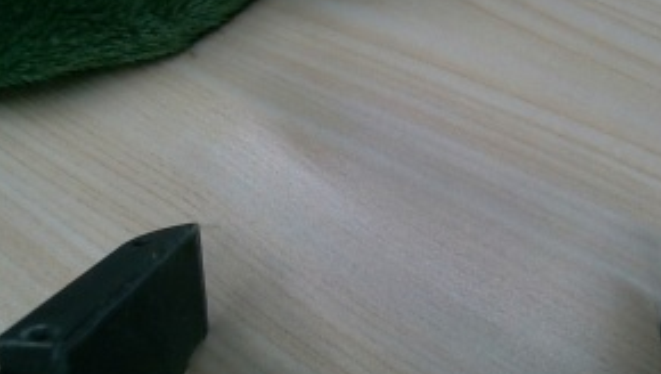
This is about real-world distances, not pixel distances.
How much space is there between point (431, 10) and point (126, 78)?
0.086 m

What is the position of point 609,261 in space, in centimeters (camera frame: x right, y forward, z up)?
(6.0, 10.0, -1.6)

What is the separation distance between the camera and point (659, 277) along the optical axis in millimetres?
97

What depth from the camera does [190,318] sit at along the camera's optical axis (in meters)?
0.080

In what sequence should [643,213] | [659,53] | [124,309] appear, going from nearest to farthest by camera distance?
[124,309]
[643,213]
[659,53]

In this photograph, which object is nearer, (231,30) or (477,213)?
(477,213)

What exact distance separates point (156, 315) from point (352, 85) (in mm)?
81

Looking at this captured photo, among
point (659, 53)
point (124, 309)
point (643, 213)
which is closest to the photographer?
point (124, 309)

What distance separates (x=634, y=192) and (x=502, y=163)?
31 millimetres

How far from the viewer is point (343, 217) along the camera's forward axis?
11.2cm

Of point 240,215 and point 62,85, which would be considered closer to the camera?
point 240,215

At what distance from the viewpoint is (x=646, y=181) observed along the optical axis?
10.8 cm

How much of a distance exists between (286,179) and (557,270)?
0.210 ft

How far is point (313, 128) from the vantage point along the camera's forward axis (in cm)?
12.5

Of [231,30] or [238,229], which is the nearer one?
[238,229]

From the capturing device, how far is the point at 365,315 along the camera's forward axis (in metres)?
0.100

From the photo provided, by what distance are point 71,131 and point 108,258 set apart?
73 millimetres

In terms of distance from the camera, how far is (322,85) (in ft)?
0.432

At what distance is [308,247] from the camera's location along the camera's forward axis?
109 millimetres

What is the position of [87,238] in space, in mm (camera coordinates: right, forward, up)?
(-53, 116, -12)

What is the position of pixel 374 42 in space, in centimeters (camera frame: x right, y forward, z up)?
(1.3, 13.8, 4.0)

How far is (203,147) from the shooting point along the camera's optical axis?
125 millimetres

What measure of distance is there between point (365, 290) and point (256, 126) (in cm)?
5.1
